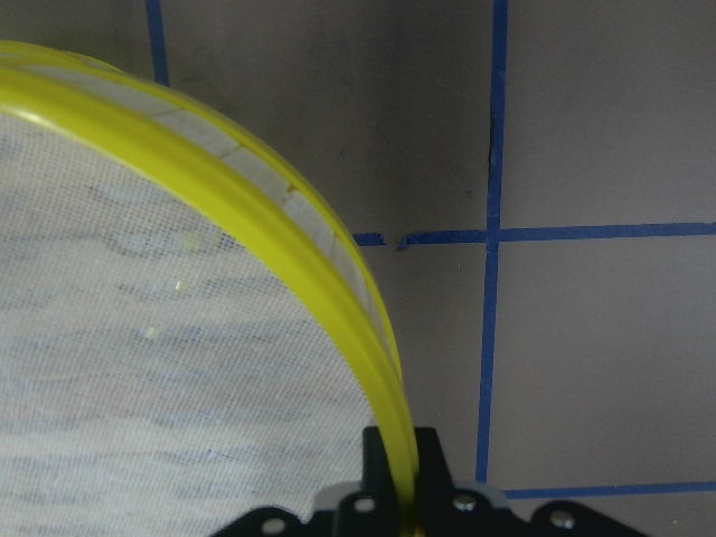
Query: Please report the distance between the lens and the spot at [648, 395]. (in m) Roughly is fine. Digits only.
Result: 0.44
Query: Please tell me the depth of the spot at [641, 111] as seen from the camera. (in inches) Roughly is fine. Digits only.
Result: 15
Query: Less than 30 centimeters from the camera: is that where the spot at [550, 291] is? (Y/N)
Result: N
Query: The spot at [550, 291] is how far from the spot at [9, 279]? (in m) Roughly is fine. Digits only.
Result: 0.36
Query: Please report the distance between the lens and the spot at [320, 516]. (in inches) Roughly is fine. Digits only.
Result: 5
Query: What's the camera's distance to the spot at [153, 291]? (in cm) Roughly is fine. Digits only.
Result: 16
